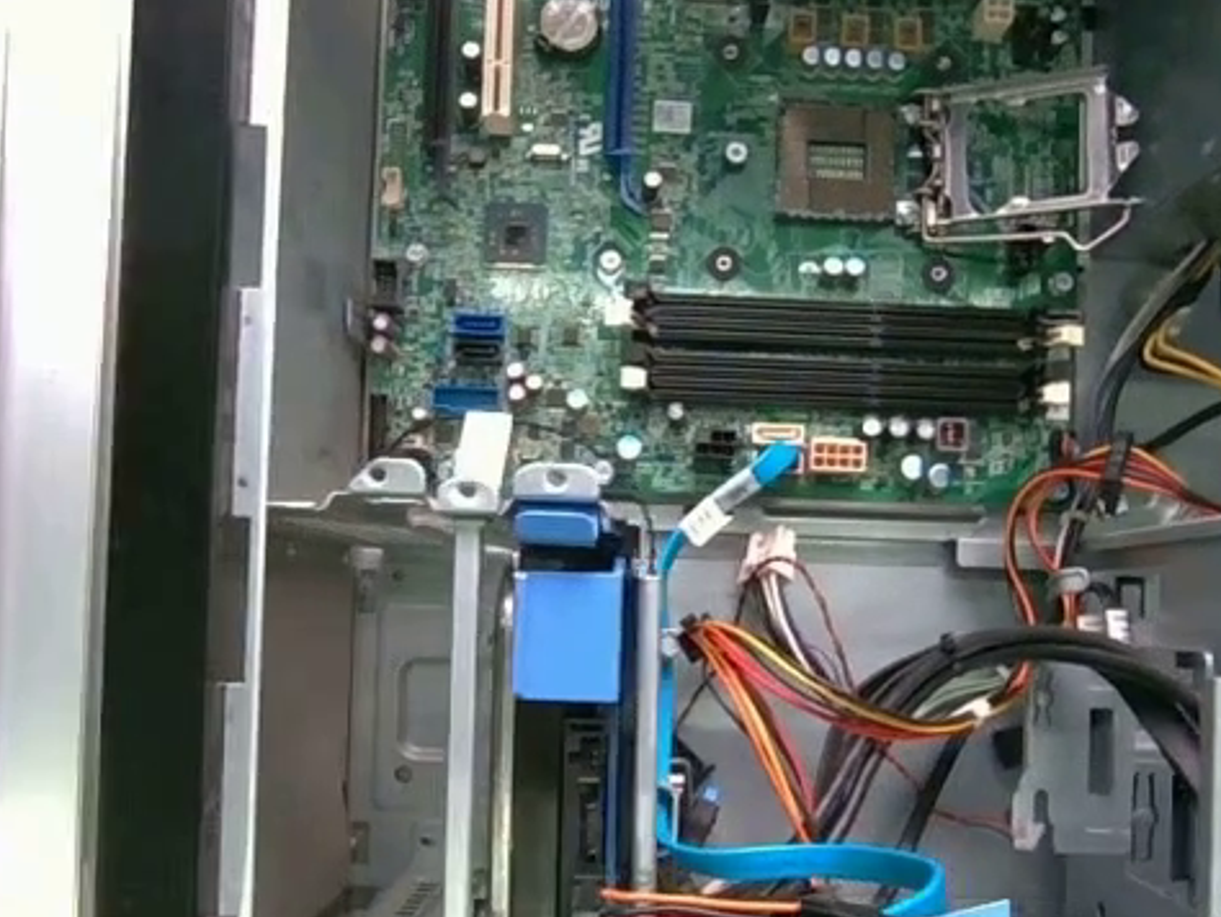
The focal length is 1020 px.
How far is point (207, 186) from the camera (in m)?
0.191
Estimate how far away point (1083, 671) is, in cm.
31.3
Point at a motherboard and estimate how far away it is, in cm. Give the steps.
Position in the image: (714, 207)
Edges: (374, 217), (1087, 229)
Apparent size = √((1087 − 374)² + (229 − 217)²) = 713 px
Real size ≈ 24.5 cm
Distance = focal length × real size ÷ apparent size = 1020 × 24.5 ÷ 713 = 35.0 cm
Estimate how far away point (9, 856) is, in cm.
35.4
